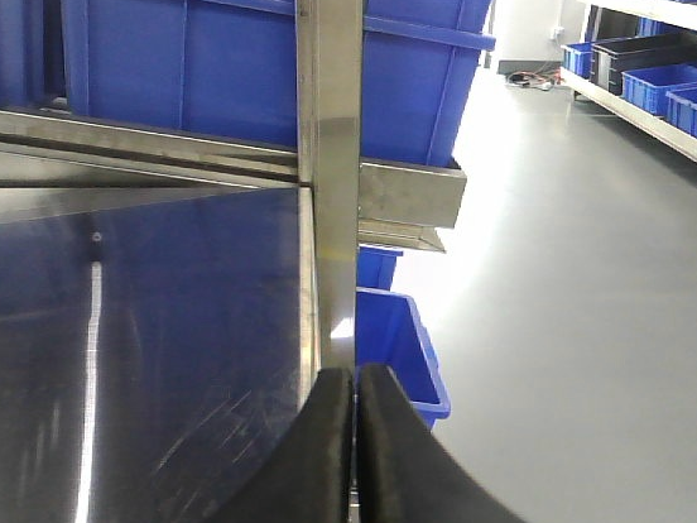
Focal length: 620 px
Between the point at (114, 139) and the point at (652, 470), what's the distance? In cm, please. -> 127.7 centimetres.
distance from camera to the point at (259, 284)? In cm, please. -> 47.4 centimetres.
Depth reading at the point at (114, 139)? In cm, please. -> 68.1 centimetres.
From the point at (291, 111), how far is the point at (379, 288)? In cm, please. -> 69.0 centimetres.
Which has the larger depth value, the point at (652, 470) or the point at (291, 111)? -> The point at (652, 470).
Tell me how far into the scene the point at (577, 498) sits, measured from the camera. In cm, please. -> 129.0 centimetres.
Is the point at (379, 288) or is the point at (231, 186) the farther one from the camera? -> The point at (379, 288).
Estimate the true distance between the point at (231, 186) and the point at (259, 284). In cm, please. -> 23.6 centimetres.
